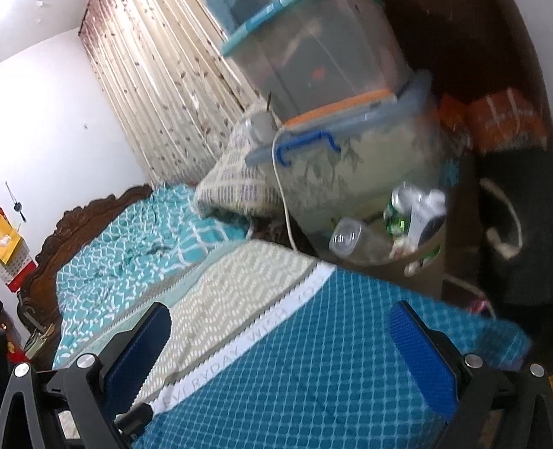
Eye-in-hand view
Question: Tell me how far into the scene the spot at pixel column 346, row 229 sits, measured from the camera.
Answer: ~41.6 centimeters

Question: In terms of distance to the camera, which is greater: the spot at pixel column 100, row 66 or the spot at pixel column 374, row 90?
Answer: the spot at pixel column 100, row 66

Question: Measure how far the spot at pixel column 436, row 263 and the spot at pixel column 199, row 76 are from each other.
Answer: ~160.6 centimeters

Question: please estimate depth for the spot at pixel column 436, row 263
Answer: ~38.3 centimeters

Question: How far off is the spot at pixel column 173, row 49 from whoever took this picture?
Answer: ~137.0 centimeters

Question: The spot at pixel column 199, row 76 or the spot at pixel column 370, row 422: which one is farther away from the camera?
Answer: the spot at pixel column 199, row 76

